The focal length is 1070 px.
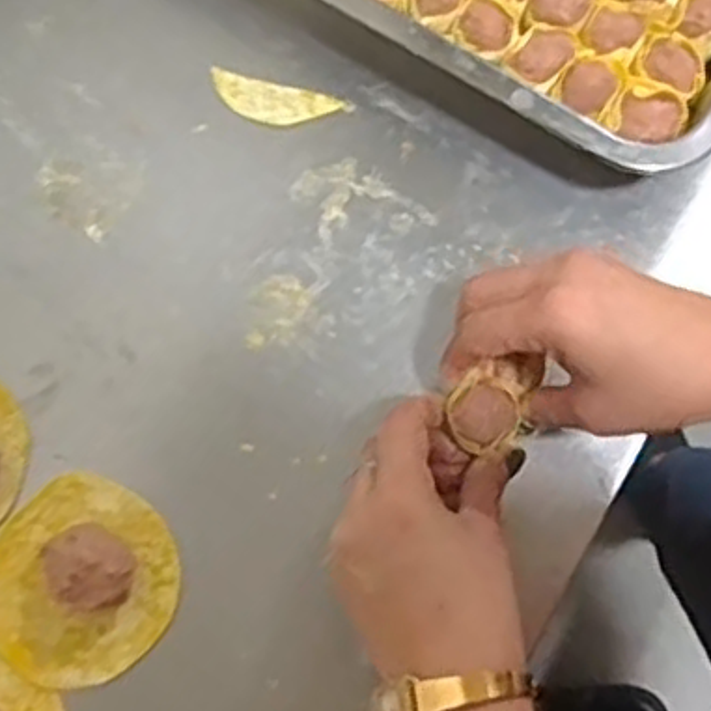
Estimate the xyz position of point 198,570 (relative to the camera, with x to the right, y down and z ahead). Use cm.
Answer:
(-6.7, 9.1, 46.7)

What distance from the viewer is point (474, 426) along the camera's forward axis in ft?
1.474

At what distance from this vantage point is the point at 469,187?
0.503 meters

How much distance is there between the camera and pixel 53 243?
0.499m

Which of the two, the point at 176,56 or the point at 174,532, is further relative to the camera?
the point at 176,56

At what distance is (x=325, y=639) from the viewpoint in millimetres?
462

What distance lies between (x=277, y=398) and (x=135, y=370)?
0.214 feet

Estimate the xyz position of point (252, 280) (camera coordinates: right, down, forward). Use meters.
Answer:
(-0.047, -0.035, 0.494)

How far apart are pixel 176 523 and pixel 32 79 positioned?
0.740 ft

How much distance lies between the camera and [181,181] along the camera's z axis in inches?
19.92

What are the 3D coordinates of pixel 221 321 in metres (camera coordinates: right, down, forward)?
(-0.061, -0.016, 0.491)

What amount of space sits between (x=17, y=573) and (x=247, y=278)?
0.531 feet

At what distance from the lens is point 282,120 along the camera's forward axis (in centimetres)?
51.2

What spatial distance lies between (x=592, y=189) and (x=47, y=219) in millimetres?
257

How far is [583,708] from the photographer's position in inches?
44.57

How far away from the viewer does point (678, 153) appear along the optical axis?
45.0 centimetres

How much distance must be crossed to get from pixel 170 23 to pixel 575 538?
1.030 ft

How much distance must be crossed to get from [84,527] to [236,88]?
21.6cm

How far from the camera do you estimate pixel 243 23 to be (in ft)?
1.724

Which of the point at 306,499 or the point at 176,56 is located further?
the point at 176,56
